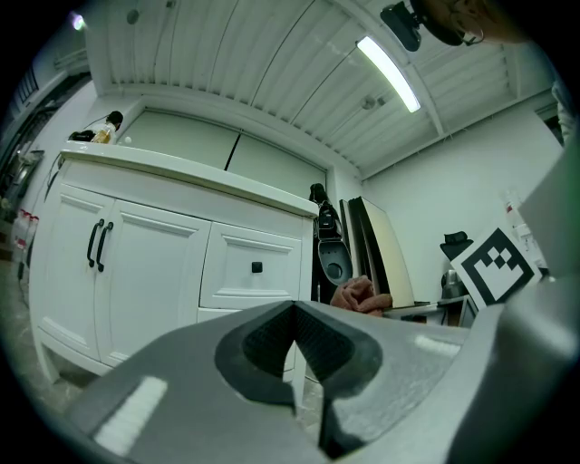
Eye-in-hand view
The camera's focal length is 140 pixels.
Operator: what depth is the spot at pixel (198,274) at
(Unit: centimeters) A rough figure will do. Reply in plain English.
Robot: Relative to the camera, the spot at pixel (198,274) sits at a depth of 30 cm.
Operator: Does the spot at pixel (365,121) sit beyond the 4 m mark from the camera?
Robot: No
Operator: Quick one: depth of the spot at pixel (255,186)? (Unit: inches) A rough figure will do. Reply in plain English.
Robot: The distance from the camera to the spot at pixel (255,186) is 16 in.
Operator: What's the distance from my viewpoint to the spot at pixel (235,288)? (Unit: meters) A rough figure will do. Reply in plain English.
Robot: Seen from the camera, the spot at pixel (235,288) lies at a depth of 0.34 m.
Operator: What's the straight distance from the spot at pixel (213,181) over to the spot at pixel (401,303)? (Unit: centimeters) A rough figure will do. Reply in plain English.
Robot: The distance from the spot at pixel (213,181) to the spot at pixel (401,303) is 231 cm.
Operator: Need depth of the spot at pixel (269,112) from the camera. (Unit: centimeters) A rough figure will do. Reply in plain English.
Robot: The camera is separated from the spot at pixel (269,112) by 179 cm.
